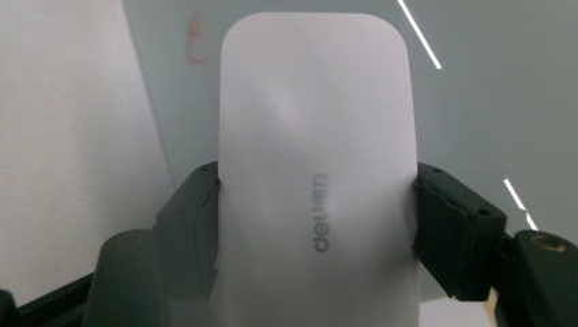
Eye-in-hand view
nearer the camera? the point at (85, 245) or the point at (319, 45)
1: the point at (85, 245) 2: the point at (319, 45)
2
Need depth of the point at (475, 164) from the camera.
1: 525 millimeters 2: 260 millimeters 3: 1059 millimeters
2
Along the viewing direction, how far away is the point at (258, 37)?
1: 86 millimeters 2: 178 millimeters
1
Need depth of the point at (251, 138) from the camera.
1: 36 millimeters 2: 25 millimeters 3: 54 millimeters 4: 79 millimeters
4
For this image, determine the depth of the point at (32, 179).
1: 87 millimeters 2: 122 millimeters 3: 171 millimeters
2
